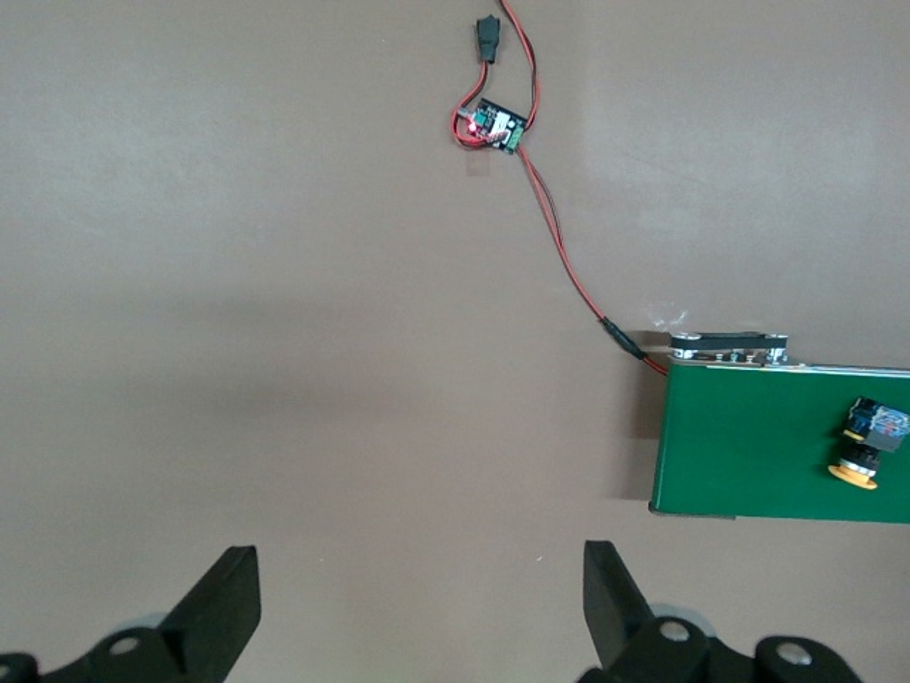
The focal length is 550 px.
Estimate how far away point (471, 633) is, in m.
0.650
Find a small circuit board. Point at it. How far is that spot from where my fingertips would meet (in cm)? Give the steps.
Where the fingertips would meet: pixel (424, 556), depth ≈ 16.4 cm
Small circuit board: pixel (498, 124), depth ≈ 51.8 cm
Forward = object depth − fingertip depth = 51.8 − 16.4 = 35.4 cm
Right of the fingertips ≈ 4.7 cm
Down from the fingertips ≈ -27.3 cm
Total distance = √(forward² + right² + down²) = √(35.4² + 4.7² + (-27.3)²) = 45.0 cm
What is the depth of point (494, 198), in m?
0.543
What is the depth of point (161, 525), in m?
0.626
